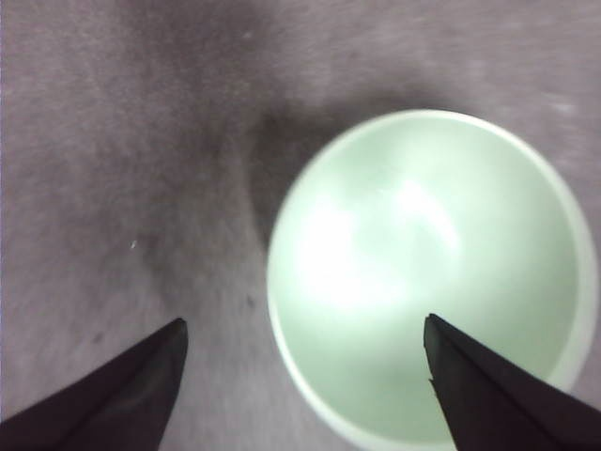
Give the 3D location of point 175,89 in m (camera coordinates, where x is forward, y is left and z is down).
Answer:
(0.214, 0.066, -0.068)

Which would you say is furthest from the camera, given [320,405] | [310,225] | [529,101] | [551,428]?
[529,101]

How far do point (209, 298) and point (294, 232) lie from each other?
0.07 m

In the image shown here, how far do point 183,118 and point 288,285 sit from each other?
0.10 m

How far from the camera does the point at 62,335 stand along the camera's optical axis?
0.21 metres

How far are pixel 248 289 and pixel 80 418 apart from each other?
0.14m

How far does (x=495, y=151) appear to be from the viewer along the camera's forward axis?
0.611 feet

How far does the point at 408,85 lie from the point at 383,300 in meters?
0.12

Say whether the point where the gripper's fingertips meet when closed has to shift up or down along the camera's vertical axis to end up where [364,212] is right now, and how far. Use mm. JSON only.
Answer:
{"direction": "up", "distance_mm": 36}

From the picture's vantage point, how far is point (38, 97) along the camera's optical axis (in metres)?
0.21

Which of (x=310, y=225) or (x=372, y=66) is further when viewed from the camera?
(x=372, y=66)

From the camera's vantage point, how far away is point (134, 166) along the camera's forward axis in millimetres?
211

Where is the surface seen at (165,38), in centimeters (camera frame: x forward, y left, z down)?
(21.4, 7.1, -9.4)

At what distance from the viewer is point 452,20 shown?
0.23 meters

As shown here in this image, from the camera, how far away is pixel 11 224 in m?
0.20

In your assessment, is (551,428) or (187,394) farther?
(187,394)

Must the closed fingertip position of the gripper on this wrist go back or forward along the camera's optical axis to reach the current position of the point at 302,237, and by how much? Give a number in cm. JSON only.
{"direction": "forward", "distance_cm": 7.0}

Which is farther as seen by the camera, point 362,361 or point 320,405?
point 362,361

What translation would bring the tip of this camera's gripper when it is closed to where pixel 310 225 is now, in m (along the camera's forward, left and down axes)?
(0.072, 0.000, -0.030)

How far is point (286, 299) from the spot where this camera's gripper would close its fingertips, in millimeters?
59

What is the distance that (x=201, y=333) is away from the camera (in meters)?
0.21

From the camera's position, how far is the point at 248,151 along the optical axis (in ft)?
0.72

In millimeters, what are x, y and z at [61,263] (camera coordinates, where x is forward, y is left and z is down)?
(207, 119, 18)

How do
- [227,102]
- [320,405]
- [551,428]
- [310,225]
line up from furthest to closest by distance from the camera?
[227,102] → [310,225] → [320,405] → [551,428]

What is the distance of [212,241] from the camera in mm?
216

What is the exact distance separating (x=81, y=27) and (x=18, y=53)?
0.105 ft

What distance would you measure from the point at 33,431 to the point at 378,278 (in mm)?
171
